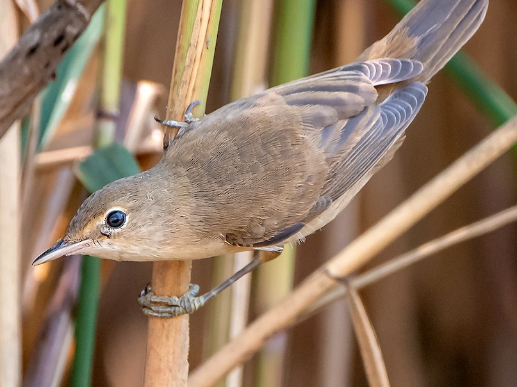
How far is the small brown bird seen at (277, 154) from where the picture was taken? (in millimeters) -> 282
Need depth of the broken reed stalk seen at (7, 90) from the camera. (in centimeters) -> 27.2
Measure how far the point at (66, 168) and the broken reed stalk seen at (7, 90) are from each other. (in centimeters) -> 8.4
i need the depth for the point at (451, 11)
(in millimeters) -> 308
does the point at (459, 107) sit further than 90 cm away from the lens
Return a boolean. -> False
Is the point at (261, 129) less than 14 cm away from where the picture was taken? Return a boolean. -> False
